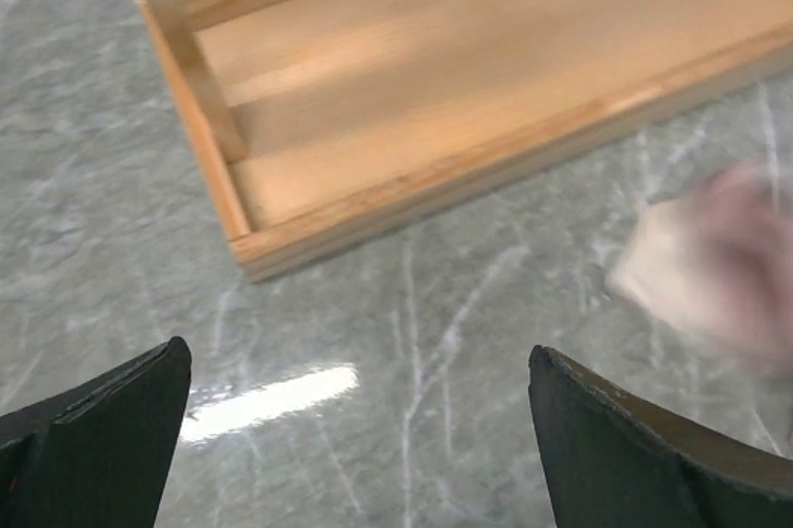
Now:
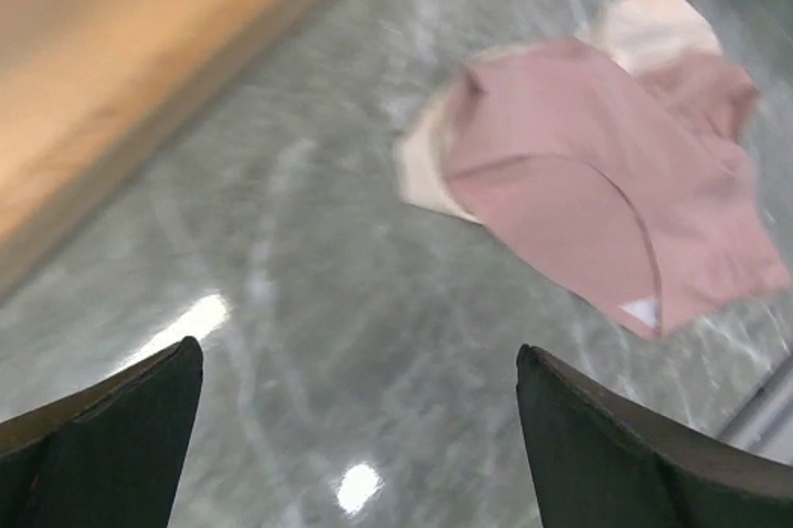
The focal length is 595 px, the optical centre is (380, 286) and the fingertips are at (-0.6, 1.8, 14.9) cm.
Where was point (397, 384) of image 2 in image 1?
[527, 456]
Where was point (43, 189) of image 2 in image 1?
[343, 214]
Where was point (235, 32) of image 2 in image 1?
[507, 157]
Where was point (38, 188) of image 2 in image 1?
[340, 211]
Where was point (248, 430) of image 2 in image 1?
[403, 440]
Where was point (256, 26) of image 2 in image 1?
[522, 157]
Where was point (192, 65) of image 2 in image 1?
[470, 168]
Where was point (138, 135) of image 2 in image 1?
[417, 201]
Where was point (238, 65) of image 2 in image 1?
[500, 180]
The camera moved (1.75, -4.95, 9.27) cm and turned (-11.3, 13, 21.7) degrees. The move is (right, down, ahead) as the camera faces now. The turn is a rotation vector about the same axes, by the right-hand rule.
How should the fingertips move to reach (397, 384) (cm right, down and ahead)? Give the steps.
Match in image 1: (527, 456)
Lens distortion: small
Corrected for the turn = (527, 456) rotated by (11.3, -13, -21.7) degrees = (417, 296)
Shift in y = 296 - 384 = -88 px
Pixels from centre = 296 - 286 = 10 px
Depth = (focal length * move down - pixels from centre * move ahead) / shift = (595 * (-4.95) - 10 * 9.27) / (-88) = (-2945.25 - 92.7) / (-88) = -3037.95 / (-88) = 34.5 cm
Right of the camera = (x - centre x) * depth / focal length = (397 - 380) * 34.5 / 595 = 1.0 cm
Down from the camera = (y - centre y) * depth / focal length = (384 - 286) * 34.5 / 595 = 5.7 cm
From the fingertips = (right, down, depth) - fingertips = (1.0, 5.7, 34.5) - (-0.6, 1.8, 14.9) = (1.6, 3.9, 19.6) cm
Between the fingers? no
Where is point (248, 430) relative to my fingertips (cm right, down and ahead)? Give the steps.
Match in image 1: (403, 440)
Lens distortion: small
Corrected for the turn = (403, 440) rotated by (11.3, -13, -21.7) degrees = (304, 329)
Shift in y = 329 - 430 = -101 px
Pixels from centre = 329 - 286 = 43 px
Depth = (focal length * move down - pixels from centre * move ahead) / shift = (595 * (-4.95) - 43 * 9.27) / (-101) = (-2945.25 - 398.61) / (-101) = -3343.86 / (-101) = 33.1 cm
Right of the camera = (x - centre x) * depth / focal length = (248 - 380) * 33.1 / 595 = -7.3 cm
Down from the camera = (y - centre y) * depth / focal length = (430 - 286) * 33.1 / 595 = 8.0 cm
From the fingertips = (right, down, depth) - fingertips = (-7.3, 8.0, 33.1) - (-0.6, 1.8, 14.9) = (-6.7, 6.2, 18.2) cm
Between the fingers? no
